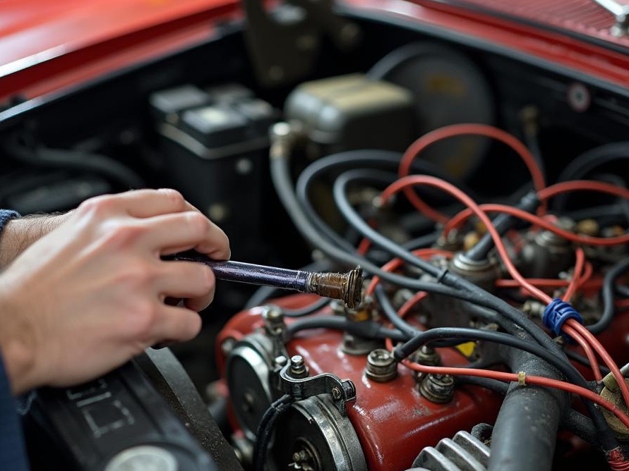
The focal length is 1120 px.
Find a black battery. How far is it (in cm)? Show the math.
Location: (219, 158)
Edges: (189, 85), (261, 260)
Apparent span = √((261 − 189)² + (260 − 85)²) = 189 px
Real span ≈ 22.0 cm
Distance = focal length × real span ÷ apparent span = 1120 × 22.0 ÷ 189 = 130.4 cm
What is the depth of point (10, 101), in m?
1.230
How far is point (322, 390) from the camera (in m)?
0.918
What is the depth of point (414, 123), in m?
1.361
